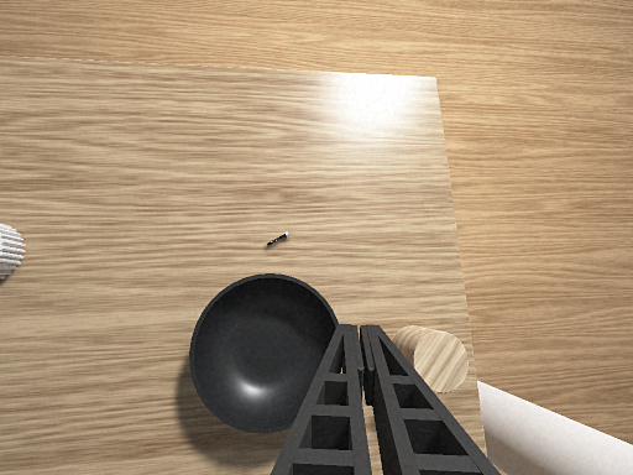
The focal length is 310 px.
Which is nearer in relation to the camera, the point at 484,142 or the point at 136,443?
the point at 136,443

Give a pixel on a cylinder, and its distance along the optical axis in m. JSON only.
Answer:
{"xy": [434, 356], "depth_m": 0.208}

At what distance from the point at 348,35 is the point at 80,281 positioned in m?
1.36

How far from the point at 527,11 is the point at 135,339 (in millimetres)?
1933

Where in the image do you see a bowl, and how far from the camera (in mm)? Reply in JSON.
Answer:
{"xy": [260, 350], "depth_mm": 233}

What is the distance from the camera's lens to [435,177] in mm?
285

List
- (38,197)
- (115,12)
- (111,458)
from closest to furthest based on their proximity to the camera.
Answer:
1. (111,458)
2. (38,197)
3. (115,12)

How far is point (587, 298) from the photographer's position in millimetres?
1145

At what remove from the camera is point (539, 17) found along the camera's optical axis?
138.6 centimetres

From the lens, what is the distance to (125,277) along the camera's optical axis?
23.5 centimetres

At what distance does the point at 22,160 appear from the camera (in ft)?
0.80

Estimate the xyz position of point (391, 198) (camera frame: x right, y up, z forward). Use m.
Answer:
(0.067, 0.035, 0.275)

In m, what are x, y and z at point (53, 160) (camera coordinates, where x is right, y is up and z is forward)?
(-0.212, 0.062, 0.246)

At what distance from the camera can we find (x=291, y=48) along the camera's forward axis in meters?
1.20

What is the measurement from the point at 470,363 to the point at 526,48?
163.7 centimetres

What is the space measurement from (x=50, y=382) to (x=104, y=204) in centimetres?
13.3

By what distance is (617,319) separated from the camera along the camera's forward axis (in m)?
1.14

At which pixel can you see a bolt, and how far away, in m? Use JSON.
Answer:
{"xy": [278, 238], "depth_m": 0.252}

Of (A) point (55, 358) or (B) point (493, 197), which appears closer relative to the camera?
(A) point (55, 358)

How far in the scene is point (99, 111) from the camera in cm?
25.8
